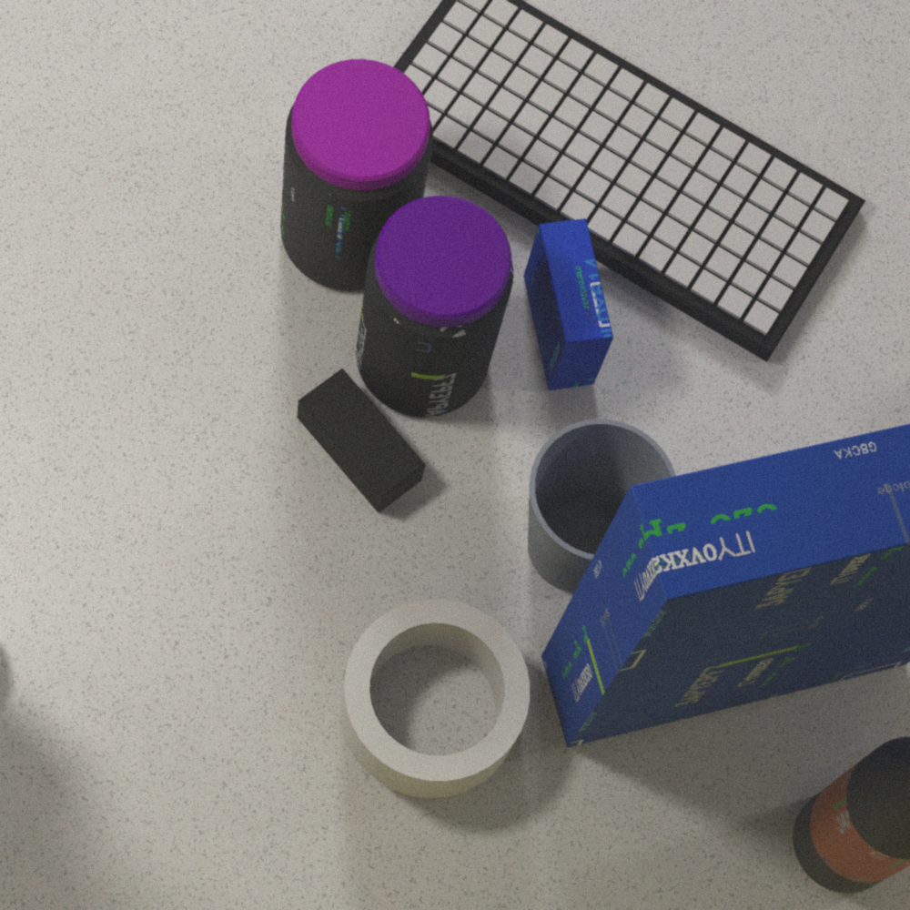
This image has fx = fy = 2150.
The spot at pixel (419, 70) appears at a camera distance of 1.37 m.
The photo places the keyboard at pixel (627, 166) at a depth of 1.36 m.
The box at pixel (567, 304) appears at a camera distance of 1.26 m.
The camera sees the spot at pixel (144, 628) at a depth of 1.24 m.
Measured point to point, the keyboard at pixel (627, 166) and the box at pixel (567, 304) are 0.14 m apart.
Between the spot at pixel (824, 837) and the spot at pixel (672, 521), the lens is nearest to the spot at pixel (672, 521).
